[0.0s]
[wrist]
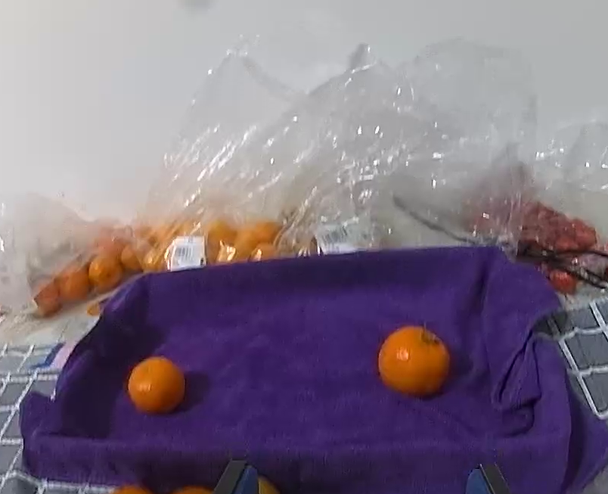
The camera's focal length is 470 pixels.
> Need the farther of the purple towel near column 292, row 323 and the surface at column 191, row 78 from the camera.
The surface at column 191, row 78
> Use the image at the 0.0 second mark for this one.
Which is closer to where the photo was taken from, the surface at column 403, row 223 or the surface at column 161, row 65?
The surface at column 403, row 223
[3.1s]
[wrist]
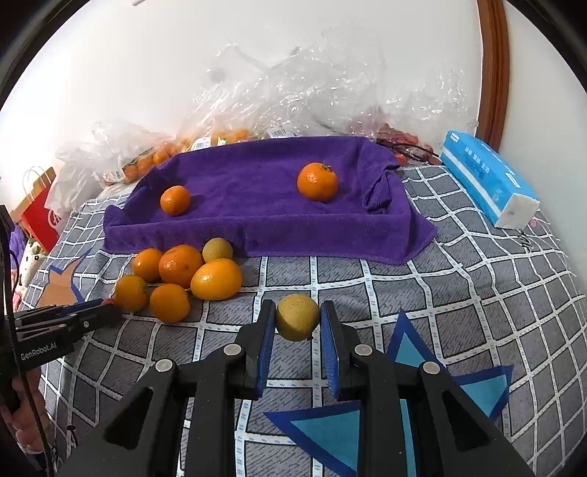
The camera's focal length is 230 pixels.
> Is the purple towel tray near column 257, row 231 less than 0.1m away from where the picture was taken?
No
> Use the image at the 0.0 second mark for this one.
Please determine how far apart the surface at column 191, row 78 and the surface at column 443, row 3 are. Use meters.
Roughly 0.282m
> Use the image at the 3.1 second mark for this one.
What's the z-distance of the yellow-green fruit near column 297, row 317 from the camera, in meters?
Roughly 0.102m
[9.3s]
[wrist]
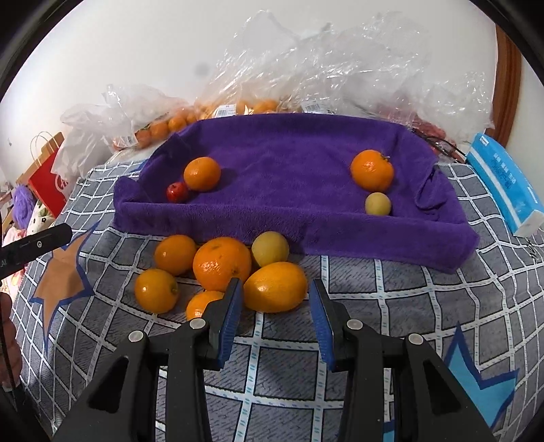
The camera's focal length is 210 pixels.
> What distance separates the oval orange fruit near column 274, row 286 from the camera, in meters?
Roughly 0.121m
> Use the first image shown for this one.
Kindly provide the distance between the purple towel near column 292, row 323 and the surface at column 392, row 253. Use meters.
Roughly 0.101m
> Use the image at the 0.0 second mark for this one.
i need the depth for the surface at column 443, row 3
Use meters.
Roughly 0.432m
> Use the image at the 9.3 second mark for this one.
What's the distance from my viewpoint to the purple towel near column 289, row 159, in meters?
Roughly 0.246m
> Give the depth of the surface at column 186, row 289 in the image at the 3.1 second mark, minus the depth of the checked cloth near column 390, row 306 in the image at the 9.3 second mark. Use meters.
0.046m
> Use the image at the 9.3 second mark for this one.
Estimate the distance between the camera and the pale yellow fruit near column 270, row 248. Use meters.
Roughly 0.142m
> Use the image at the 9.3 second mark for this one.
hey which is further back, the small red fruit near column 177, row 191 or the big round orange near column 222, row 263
The small red fruit
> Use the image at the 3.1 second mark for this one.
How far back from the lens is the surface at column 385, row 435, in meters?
Roughly 0.037m
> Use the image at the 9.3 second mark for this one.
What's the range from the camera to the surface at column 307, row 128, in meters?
Roughly 0.273m
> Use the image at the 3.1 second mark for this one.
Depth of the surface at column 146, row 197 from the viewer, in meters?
Roughly 0.266m
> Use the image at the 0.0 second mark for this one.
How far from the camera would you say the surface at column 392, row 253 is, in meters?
Roughly 0.384m
